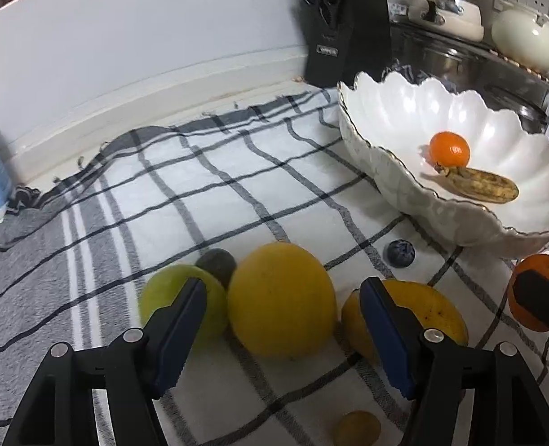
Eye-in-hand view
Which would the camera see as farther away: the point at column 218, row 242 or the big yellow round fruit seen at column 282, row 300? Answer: The farther one is the point at column 218, row 242.
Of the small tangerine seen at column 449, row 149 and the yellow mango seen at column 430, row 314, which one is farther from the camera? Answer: The farther one is the small tangerine.
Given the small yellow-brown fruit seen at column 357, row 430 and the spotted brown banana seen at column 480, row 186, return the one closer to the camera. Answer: The small yellow-brown fruit is closest.
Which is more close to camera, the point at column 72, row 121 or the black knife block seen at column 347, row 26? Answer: The point at column 72, row 121 is nearer.
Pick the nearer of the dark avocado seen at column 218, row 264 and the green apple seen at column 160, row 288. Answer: Looks like the green apple.
